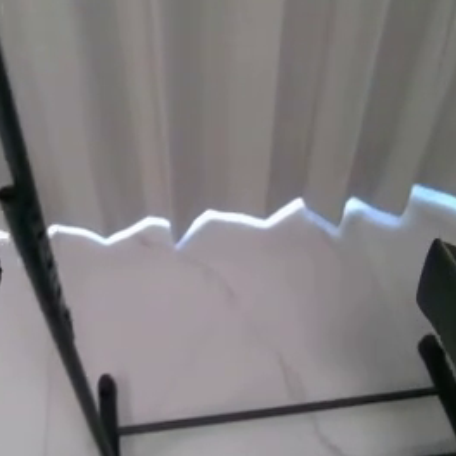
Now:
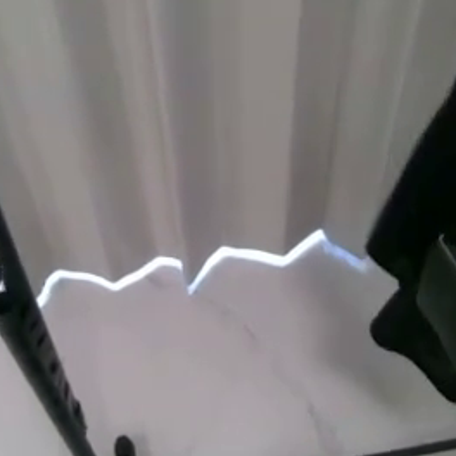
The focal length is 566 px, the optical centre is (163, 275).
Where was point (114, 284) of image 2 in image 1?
[106, 239]
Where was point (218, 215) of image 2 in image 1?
[205, 182]
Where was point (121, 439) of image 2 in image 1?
[105, 377]
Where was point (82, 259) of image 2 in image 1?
[77, 216]
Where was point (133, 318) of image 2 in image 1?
[122, 272]
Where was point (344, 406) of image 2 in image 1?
[311, 358]
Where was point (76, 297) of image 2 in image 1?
[71, 251]
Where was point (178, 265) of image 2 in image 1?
[167, 225]
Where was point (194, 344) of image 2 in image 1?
[176, 298]
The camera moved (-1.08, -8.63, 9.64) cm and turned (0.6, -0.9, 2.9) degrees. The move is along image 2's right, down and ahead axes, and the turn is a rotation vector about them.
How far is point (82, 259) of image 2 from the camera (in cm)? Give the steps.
Same point in image 1: (77, 216)
Lens distortion: small
Without the rotation = (77, 216) rotated by (-0.6, 0.9, -2.9) degrees = (83, 226)
Shift in y = 226 - 259 = -33 px
Pixels from centre = 226 - 275 = -49 px
Depth = (focal length · move down - pixels from centre · move ahead) / shift = (566 · (-8.63) - (-49) · 9.64) / (-33) = (-4884.58 - (-472.36)) / (-33) = -4412.22 / (-33) = 133.7 cm
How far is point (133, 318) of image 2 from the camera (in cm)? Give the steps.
Same point in image 1: (122, 272)
Lens distortion: small
Without the rotation = (122, 272) rotated by (-0.6, 0.9, -2.9) degrees = (131, 280)
Shift in y = 280 - 318 = -38 px
Pixels from centre = 280 - 275 = 5 px
Depth = (focal length · move down - pixels from centre · move ahead) / shift = (566 · (-8.63) - 5 · 9.64) / (-38) = (-4884.58 - 48.2) / (-38) = -4932.78 / (-38) = 129.8 cm
